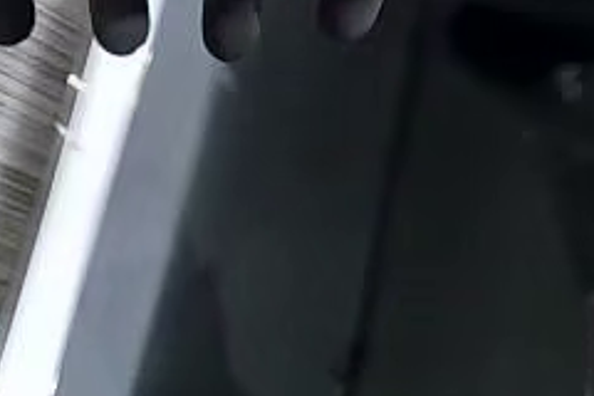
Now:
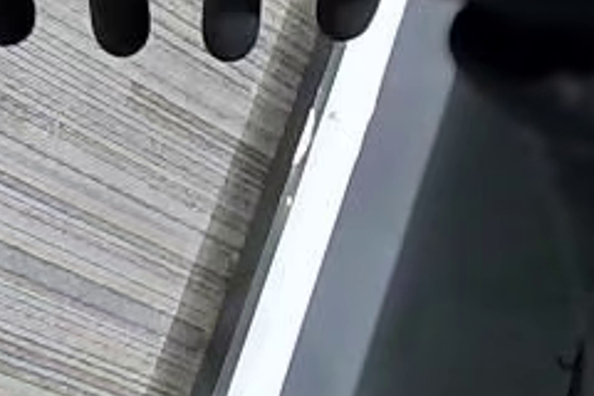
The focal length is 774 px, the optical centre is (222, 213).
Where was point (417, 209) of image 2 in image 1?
[181, 239]
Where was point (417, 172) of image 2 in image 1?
[179, 200]
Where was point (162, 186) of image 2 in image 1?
out of view
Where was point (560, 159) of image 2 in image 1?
on the gripper
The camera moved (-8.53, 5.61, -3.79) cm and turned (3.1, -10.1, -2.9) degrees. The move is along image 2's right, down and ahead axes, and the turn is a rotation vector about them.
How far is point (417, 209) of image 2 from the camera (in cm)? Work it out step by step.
Match in image 1: (181, 239)
Lens distortion: small
With the camera's turn undone = (181, 239) rotated by (-3.1, 10.1, 2.9) degrees = (316, 283)
Disparity in x = 316 - 417 = -101 px
Pixels from centre = 316 - 222 = 94 px
Depth = (focal length · move right - pixels from centre · move ahead) / disparity = (774 · (-8.53) - 94 · (-3.79)) / (-101) = (-6602.22 - (-356.26)) / (-101) = -6245.96 / (-101) = 61.8 cm
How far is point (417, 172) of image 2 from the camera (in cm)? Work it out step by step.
Match in image 1: (179, 200)
Lens distortion: small
With the camera's turn undone = (179, 200) rotated by (-3.1, 10.1, 2.9) degrees = (316, 243)
Disparity in x = 316 - 417 = -101 px
Pixels from centre = 316 - 222 = 94 px
Depth = (focal length · move right - pixels from centre · move ahead) / disparity = (774 · (-8.53) - 94 · (-3.79)) / (-101) = (-6602.22 - (-356.26)) / (-101) = -6245.96 / (-101) = 61.8 cm
